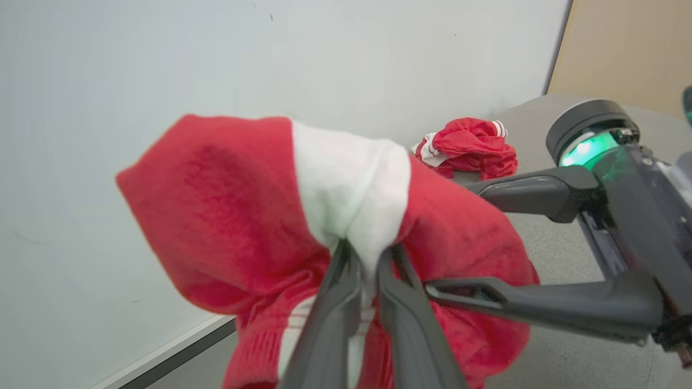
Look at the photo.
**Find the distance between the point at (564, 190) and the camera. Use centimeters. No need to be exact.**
~13 centimeters.

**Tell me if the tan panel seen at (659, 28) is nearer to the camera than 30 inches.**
No.

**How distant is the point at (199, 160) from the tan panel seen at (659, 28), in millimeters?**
~1533 millimeters.

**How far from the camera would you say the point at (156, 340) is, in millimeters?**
~585 millimeters.

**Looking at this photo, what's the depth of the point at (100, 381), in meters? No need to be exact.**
~0.53 meters.

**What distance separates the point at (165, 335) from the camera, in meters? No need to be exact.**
~0.60 meters.

